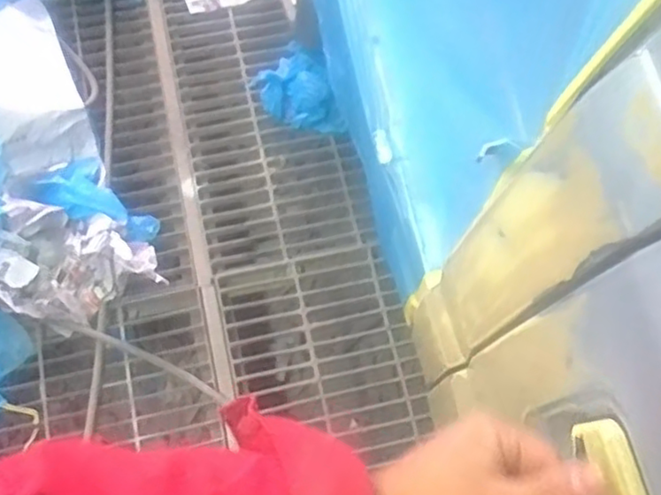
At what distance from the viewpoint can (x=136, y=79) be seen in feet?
5.462

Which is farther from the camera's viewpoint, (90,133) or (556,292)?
(90,133)

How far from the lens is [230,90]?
172.5 cm

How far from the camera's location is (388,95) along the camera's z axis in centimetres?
82.5

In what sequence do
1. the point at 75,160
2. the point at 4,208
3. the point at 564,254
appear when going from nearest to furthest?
the point at 564,254, the point at 4,208, the point at 75,160

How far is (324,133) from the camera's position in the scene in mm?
1650

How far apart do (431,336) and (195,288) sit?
79.7cm

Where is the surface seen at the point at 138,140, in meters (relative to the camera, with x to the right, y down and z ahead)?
(-0.477, -0.268, 1.656)

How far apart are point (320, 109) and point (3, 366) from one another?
90.3 cm

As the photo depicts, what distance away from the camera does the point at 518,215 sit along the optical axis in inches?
17.83

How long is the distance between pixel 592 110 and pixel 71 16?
1.565 meters

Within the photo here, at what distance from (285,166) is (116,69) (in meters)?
0.483

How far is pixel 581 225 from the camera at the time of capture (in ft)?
1.254

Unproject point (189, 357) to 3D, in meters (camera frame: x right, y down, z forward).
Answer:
(-0.308, 0.241, 1.455)

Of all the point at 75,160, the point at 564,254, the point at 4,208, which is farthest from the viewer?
the point at 75,160

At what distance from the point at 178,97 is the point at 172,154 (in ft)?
0.549

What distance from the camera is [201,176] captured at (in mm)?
1562

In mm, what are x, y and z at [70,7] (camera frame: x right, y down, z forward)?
(-636, -588, 1632)

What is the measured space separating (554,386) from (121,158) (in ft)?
4.522

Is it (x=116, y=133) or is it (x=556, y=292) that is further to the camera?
(x=116, y=133)

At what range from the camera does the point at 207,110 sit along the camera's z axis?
166.4cm

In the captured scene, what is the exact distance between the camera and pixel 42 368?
1388 millimetres

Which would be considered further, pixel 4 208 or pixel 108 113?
pixel 108 113
